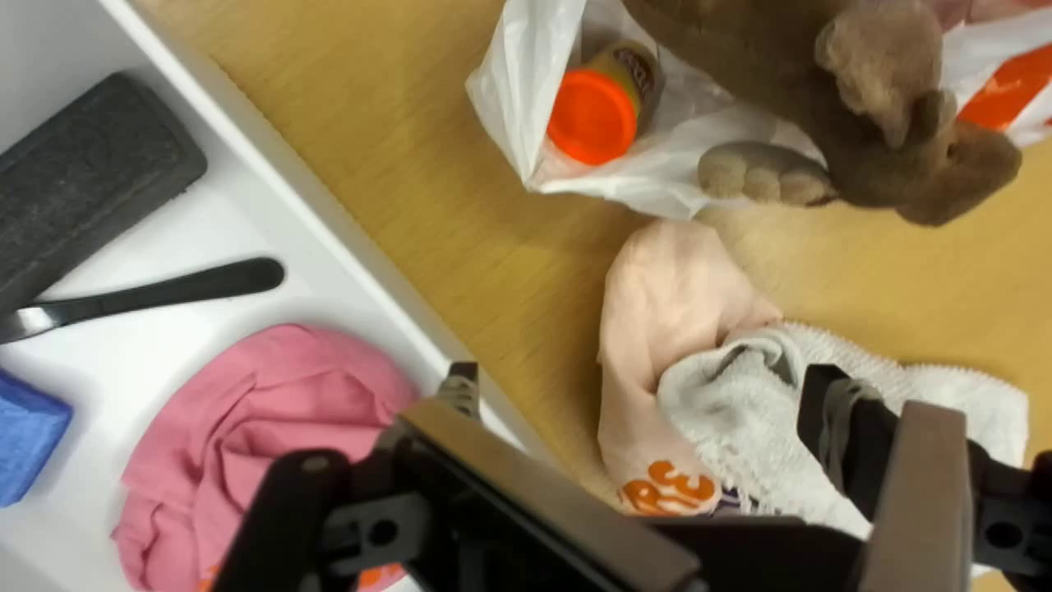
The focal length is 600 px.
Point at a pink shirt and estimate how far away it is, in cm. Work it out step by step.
Location: (271, 419)
Edges: (116, 545), (370, 342)
Apparent size = sqrt((370 - 116)^2 + (545 - 342)^2) = 325 px
True size: about 17.8 cm
Depth = focal length * true size / apparent size = 600 * 17.8 / 325 = 32.9 cm
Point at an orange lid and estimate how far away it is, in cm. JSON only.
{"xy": [596, 116], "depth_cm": 30.0}
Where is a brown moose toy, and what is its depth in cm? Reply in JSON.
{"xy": [789, 75], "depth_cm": 23.5}
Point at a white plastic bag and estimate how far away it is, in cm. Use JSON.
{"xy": [526, 82], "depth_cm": 28.0}
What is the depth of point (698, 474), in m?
0.34
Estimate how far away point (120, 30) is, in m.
0.28
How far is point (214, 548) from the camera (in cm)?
32.9
